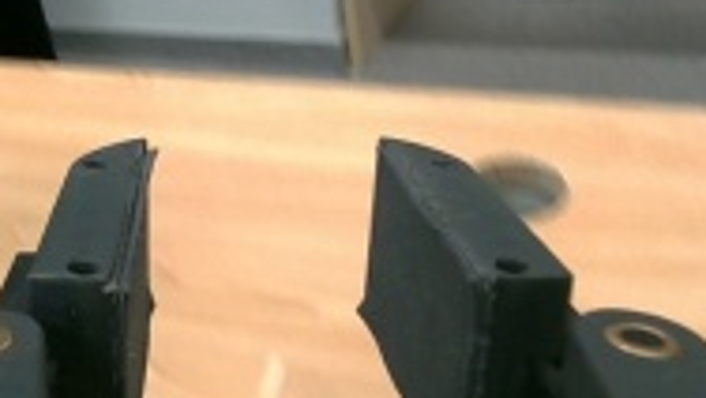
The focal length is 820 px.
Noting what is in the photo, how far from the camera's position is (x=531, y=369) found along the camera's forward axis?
0.257 feet

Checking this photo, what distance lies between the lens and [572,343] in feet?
0.244

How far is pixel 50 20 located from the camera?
1.895 meters

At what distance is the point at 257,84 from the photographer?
1.745ft

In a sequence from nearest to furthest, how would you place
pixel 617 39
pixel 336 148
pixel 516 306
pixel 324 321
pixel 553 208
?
pixel 516 306, pixel 324 321, pixel 553 208, pixel 336 148, pixel 617 39

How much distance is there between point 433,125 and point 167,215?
15.7 centimetres

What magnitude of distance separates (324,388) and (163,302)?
9.3 centimetres

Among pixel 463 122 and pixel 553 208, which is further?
pixel 463 122

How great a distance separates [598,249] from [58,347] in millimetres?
335

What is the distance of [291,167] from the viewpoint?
45.4 cm

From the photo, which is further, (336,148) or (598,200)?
(336,148)

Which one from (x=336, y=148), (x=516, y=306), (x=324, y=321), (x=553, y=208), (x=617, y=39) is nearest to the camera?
(x=516, y=306)

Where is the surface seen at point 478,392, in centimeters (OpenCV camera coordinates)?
(1.1, 1.7, 7.9)

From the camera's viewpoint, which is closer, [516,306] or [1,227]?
[516,306]

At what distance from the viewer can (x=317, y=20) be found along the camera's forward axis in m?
1.691

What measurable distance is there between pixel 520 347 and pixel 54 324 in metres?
0.042

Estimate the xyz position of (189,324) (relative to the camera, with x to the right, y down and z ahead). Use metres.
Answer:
(-0.074, 0.056, 0.363)

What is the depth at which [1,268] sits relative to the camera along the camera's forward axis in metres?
0.406

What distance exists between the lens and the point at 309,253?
0.394 meters

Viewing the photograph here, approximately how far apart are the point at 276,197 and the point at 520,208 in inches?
4.74

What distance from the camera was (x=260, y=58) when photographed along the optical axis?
1.761m

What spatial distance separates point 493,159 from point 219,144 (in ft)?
0.506

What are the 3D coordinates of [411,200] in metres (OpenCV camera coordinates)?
(0.006, 0.000, 0.091)
